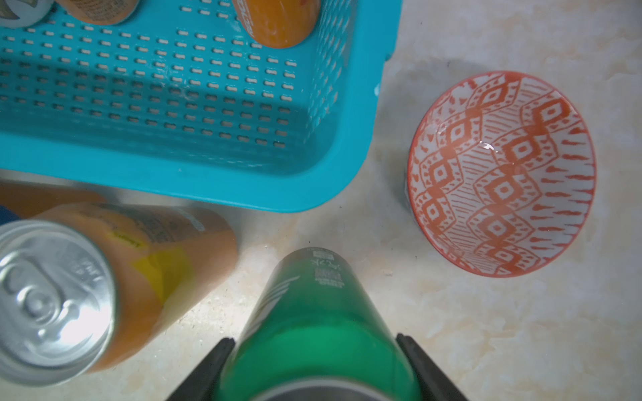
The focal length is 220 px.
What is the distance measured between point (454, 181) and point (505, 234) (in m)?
0.050

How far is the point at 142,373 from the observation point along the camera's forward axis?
192mm

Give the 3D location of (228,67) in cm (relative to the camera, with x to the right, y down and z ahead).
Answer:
(-7.2, -11.0, 18.3)

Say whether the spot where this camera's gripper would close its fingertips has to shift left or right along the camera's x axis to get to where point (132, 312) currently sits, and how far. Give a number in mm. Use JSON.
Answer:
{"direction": "left", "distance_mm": 68}

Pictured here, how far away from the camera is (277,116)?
184mm

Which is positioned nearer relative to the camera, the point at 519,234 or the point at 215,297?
the point at 519,234

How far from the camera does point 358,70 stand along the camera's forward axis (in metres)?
0.083

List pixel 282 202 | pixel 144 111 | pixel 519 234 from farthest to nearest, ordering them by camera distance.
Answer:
pixel 144 111
pixel 519 234
pixel 282 202

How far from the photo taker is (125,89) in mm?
182

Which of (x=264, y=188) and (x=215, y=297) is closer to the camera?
(x=264, y=188)

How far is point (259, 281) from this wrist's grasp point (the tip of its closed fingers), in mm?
107

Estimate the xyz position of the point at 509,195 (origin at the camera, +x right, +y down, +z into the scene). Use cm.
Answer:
(14.7, -1.2, 17.1)

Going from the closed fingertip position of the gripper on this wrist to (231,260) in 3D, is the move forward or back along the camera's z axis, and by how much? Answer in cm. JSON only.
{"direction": "forward", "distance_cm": 7.8}

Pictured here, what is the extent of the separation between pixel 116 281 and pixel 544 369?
0.311 meters

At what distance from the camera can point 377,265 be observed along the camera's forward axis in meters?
0.190

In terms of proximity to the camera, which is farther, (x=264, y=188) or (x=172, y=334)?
(x=172, y=334)

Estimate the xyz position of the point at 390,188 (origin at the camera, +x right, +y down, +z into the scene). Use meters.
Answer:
(0.062, -0.019, 0.189)

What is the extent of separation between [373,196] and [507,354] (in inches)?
6.82

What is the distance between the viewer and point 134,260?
8.6 centimetres

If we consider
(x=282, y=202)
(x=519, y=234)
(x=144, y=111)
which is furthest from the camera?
(x=144, y=111)

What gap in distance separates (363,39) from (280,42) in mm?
112

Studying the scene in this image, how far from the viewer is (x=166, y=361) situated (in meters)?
0.192

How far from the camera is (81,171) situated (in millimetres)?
86

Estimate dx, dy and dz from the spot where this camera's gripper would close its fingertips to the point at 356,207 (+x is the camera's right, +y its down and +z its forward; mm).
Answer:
(33, -55, 94)

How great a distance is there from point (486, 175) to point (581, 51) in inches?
5.29

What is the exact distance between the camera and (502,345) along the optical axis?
0.635 ft

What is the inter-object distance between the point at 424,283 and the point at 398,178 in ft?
0.282
